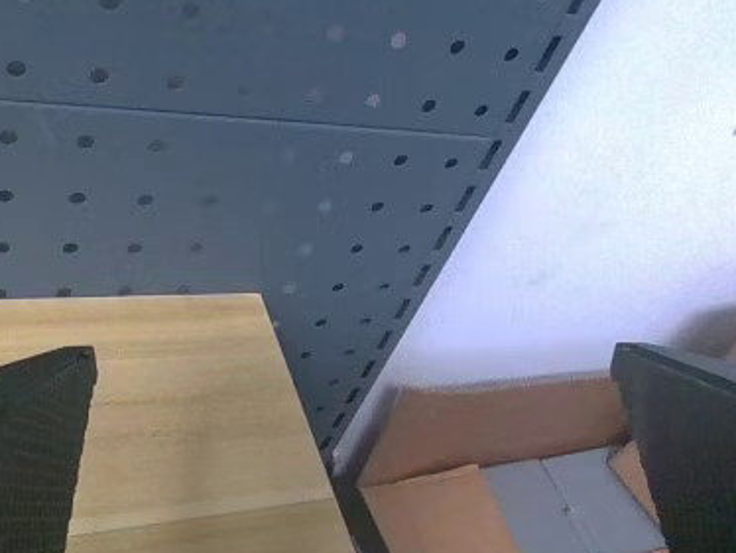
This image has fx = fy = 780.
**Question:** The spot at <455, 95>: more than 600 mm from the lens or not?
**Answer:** No

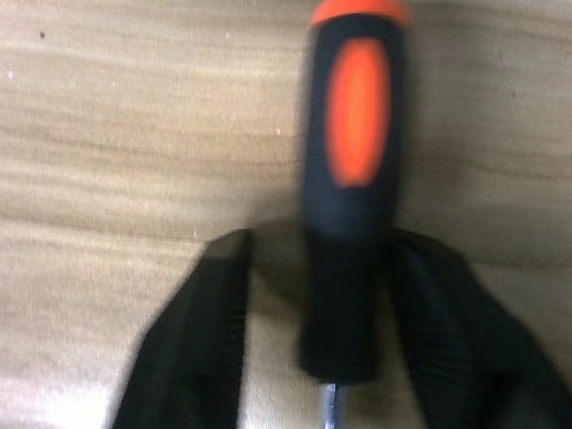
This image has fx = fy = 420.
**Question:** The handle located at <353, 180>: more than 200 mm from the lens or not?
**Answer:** No

